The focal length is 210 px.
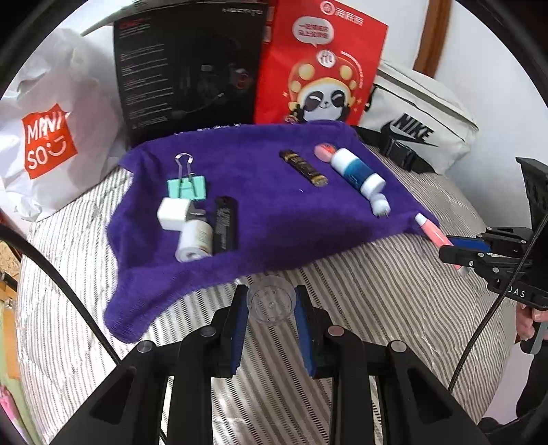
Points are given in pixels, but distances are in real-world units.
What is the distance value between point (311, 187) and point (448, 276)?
23.0cm

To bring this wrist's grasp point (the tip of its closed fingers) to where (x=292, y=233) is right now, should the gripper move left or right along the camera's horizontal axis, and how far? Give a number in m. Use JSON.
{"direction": "right", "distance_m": 0.022}

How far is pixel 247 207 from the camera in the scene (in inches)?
8.88

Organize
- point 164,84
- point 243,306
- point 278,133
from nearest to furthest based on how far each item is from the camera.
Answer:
point 243,306 < point 164,84 < point 278,133

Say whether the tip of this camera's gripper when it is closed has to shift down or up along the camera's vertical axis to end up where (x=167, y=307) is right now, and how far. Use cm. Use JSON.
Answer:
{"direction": "down", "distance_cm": 2.5}

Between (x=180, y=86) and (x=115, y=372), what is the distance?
31.7cm

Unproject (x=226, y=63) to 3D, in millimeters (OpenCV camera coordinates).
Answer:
(-63, -245, 215)

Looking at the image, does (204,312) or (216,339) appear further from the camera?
(204,312)

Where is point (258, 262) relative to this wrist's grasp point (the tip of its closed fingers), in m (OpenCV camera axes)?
(-0.010, -0.015, 0.036)

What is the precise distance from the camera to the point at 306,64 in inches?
9.51

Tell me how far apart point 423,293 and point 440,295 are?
0.03 m

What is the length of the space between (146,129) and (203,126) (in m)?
0.09

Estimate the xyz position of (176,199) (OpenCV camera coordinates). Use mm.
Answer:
(-91, -37, 187)

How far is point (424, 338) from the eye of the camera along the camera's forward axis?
15.8 cm

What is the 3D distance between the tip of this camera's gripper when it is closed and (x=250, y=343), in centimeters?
5.6

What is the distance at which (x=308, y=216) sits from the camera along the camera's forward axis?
0.23 m

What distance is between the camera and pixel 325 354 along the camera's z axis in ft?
0.22

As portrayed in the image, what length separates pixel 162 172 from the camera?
236 mm

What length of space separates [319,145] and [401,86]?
259 millimetres

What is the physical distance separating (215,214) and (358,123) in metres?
0.38

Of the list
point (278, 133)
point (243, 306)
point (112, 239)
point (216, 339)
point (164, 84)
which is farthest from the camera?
point (278, 133)

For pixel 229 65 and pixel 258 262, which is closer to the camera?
pixel 258 262

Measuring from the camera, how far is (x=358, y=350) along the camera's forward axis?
0.06m

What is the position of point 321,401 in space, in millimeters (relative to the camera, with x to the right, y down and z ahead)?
(40, 129, 125)

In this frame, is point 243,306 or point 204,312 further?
point 204,312

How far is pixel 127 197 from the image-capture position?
17.5cm

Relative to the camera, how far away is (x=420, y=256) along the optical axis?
8.72 inches
